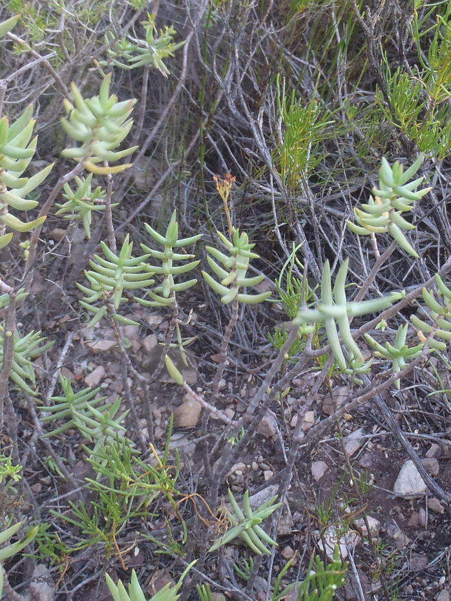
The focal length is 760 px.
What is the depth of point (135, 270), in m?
0.741
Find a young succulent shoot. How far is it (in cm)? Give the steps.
Location: (342, 314)
Opposite edges: (342, 264), (346, 371)
Apparent span = √((346 − 342)² + (371 − 264)²) = 107 px
True span ≈ 8.3 cm
Depth = focal length × true span / apparent span = 760 × 8.3 / 107 = 59.0 cm
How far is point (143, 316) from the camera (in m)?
1.107
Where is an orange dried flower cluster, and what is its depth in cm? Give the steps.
Location: (225, 193)
Opposite edges: (225, 173), (230, 233)
Apparent span = √((230 − 225)² + (233 − 173)²) = 60 px
True span ≈ 5.8 cm
Depth = focal length × true span / apparent span = 760 × 5.8 / 60 = 73.5 cm
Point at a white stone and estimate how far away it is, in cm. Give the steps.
Location: (409, 482)
Opposite edges: (407, 459), (411, 498)
Apparent span = √((411 − 407)² + (498 − 459)²) = 39 px
True span ≈ 4.8 cm
Depth = focal length × true span / apparent span = 760 × 4.8 / 39 = 93.5 cm
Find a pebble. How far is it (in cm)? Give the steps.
Location: (342, 542)
Opposite edges: (318, 543), (360, 539)
Apparent span = √((360 − 318)² + (543 − 539)²) = 42 px
True span ≈ 4.8 cm
Depth = focal length × true span / apparent span = 760 × 4.8 / 42 = 86.9 cm
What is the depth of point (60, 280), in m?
1.107
